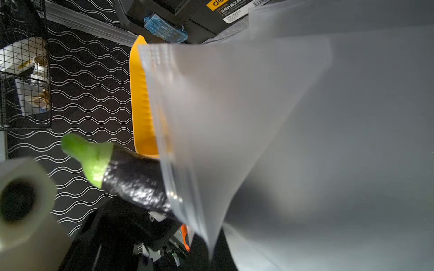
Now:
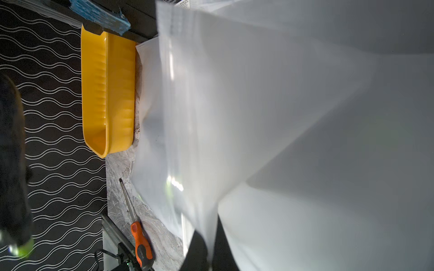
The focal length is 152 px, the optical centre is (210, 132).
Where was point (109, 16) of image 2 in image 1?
[173, 30]
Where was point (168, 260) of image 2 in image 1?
hidden
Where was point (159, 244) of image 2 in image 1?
hidden
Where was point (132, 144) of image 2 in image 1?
hidden
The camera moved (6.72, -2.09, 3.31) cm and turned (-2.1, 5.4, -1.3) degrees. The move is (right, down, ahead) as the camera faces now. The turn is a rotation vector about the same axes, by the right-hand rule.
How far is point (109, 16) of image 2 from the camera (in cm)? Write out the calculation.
In image 1: (173, 30)
Lens distortion: small, but non-square pixels can throw off triangulation
Estimated depth ≈ 23.6 cm
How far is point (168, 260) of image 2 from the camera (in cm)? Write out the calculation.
In image 1: hidden, so can't triangulate
Estimated depth ≈ 33.8 cm
